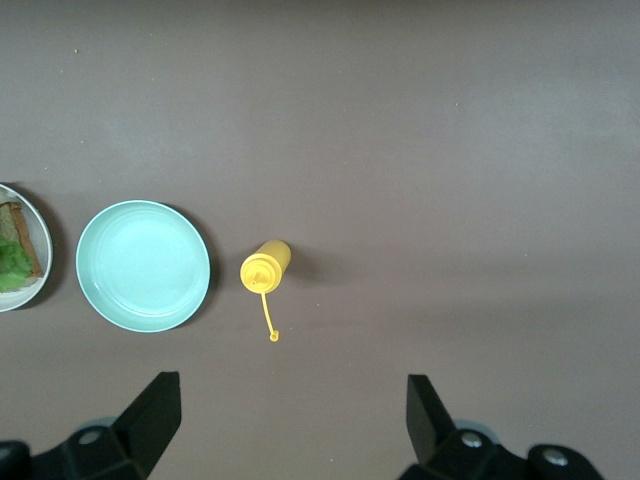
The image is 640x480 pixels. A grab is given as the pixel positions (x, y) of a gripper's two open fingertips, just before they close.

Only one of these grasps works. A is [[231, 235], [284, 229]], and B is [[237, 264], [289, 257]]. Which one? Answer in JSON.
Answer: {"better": "B", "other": "misses"}

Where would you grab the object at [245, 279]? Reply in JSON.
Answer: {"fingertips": [[242, 252], [286, 286]]}

